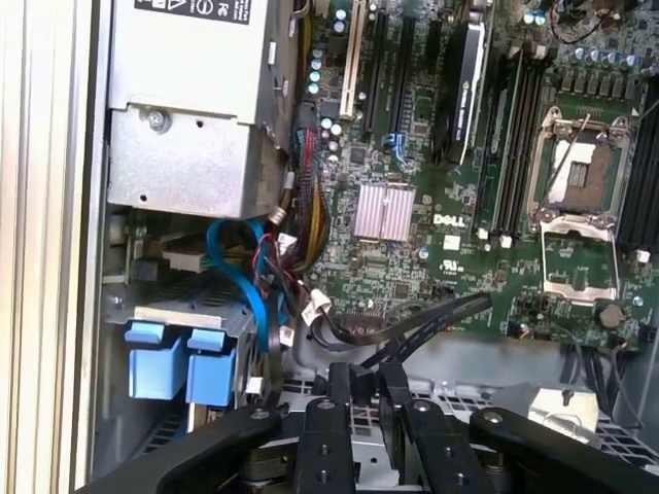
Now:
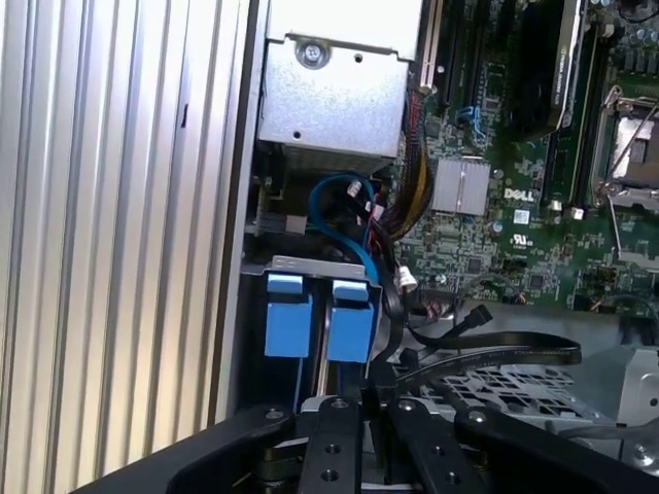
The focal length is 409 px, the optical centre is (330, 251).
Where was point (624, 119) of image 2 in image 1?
[562, 142]
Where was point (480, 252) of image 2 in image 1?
[408, 277]
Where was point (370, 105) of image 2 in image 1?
[212, 168]
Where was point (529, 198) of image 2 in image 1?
[460, 223]
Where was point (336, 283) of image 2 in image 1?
[194, 332]
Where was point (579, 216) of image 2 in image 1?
[507, 244]
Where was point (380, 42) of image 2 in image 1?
[219, 108]
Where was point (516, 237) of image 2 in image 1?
[446, 262]
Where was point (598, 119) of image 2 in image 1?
[533, 143]
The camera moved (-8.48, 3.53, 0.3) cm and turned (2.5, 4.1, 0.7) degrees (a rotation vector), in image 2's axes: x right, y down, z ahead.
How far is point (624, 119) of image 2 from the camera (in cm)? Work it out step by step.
In image 1: (562, 142)
Lens distortion: small
Without the rotation = (562, 142) rotated by (-2.5, -4.1, -0.7) degrees = (521, 162)
Shift in x = 521 − 624 = -103 px
Pixels from centre = 521 − 330 = 191 px
Depth = (focal length × move right − pixels from centre × move ahead) / shift = (409 × (-8.48) − 191 × 0.3) / (-103) = (-3468.32 − 57.3) / (-103) = -3525.62 / (-103) = 34.2 cm
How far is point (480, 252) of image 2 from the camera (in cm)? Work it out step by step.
In image 1: (408, 277)
Lens distortion: small
Without the rotation = (408, 277) rotated by (-2.5, -4.1, -0.7) degrees = (379, 294)
Shift in x = 379 − 480 = -101 px
Pixels from centre = 379 − 330 = 49 px
Depth = (focal length × move right − pixels from centre × move ahead) / shift = (409 × (-8.48) − 49 × 0.3) / (-101) = (-3468.32 − 14.7) / (-101) = -3483.02 / (-101) = 34.5 cm
